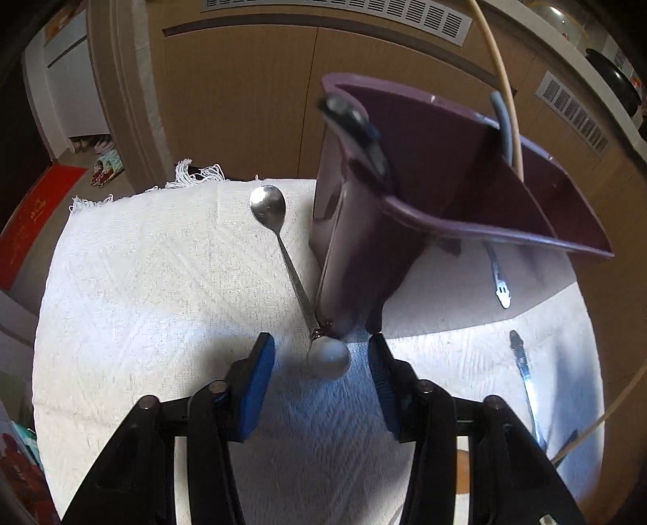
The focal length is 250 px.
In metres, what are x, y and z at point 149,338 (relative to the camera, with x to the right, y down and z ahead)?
(-0.102, 0.043, 0.116)

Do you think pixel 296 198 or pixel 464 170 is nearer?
pixel 464 170

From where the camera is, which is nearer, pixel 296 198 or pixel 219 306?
pixel 219 306

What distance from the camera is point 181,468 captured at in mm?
82

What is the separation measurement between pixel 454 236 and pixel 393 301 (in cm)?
4.1

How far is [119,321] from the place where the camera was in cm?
11.5

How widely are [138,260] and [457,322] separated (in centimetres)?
21.0

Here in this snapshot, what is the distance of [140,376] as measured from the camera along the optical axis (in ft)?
0.337

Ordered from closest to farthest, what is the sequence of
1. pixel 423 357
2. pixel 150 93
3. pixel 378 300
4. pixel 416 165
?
1. pixel 378 300
2. pixel 416 165
3. pixel 423 357
4. pixel 150 93

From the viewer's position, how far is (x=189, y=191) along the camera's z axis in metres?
0.175

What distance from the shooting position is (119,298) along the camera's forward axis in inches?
4.84

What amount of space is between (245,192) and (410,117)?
133 millimetres

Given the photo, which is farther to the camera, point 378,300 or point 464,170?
point 464,170

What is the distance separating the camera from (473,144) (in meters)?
0.105

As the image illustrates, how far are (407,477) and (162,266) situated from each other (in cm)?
19.9

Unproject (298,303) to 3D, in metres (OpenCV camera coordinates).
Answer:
(-0.015, 0.024, 0.143)

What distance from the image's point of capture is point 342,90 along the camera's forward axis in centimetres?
8.3

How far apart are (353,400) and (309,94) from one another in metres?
0.619

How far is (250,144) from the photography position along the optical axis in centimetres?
67.2

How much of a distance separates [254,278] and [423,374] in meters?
0.118

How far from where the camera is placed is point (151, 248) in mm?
145

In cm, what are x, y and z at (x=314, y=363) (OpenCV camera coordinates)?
(-0.5, 5.0, 11.6)

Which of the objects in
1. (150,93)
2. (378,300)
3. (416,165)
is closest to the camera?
(378,300)
